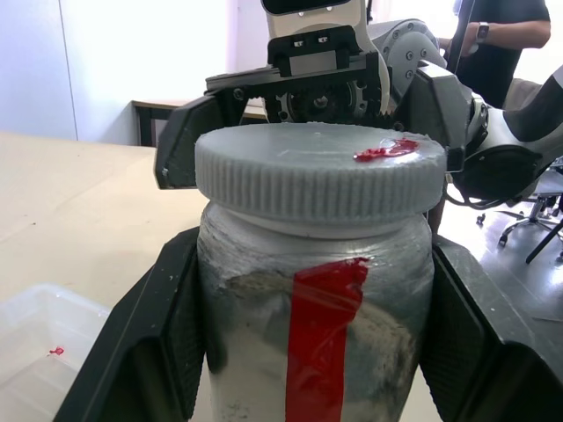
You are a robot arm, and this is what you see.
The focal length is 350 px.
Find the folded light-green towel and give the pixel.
No folded light-green towel in view.
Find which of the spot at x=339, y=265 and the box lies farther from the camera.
box
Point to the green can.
Not visible.
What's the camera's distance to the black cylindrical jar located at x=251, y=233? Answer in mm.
Black cylindrical jar not found.
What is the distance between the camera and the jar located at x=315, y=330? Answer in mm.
64
